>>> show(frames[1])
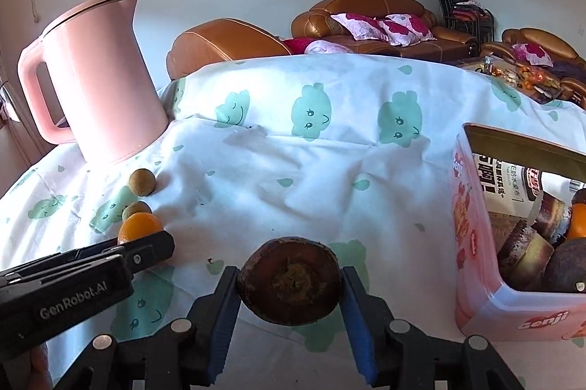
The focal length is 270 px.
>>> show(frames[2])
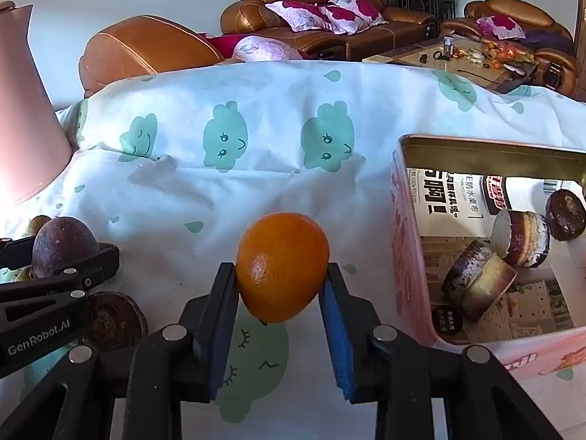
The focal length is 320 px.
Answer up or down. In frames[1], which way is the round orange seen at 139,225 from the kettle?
down

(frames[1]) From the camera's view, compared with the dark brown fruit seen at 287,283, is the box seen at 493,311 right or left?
right

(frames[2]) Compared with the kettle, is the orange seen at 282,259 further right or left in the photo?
right

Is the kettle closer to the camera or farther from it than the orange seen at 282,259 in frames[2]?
farther

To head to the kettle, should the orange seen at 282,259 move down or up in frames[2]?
up

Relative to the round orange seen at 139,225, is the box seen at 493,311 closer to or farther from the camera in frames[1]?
closer

